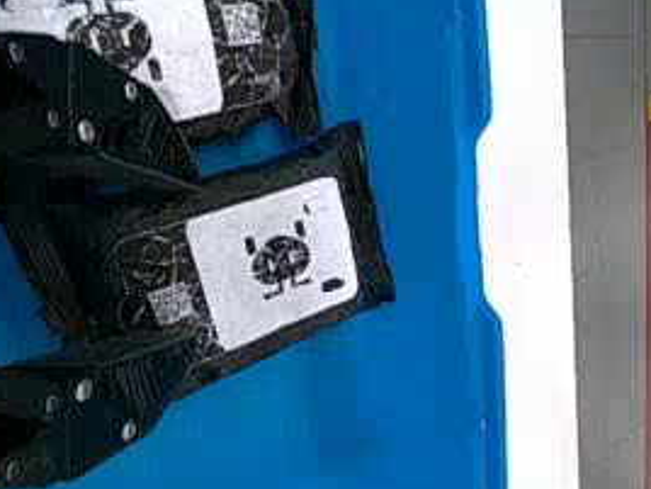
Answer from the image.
Looking through the camera, pixel [610, 327] is about 6.4 ft away.
Of the pair pixel [608, 324] and pixel [443, 88], the one farther out is pixel [608, 324].
Seen from the camera, pixel [479, 443] lies at a depth of 0.8 ft.
Relative to the camera, pixel [649, 20] sits at a depth of 6.1 ft.
Going straight from pixel [479, 443] to pixel [649, 20] covers 7.2 ft.
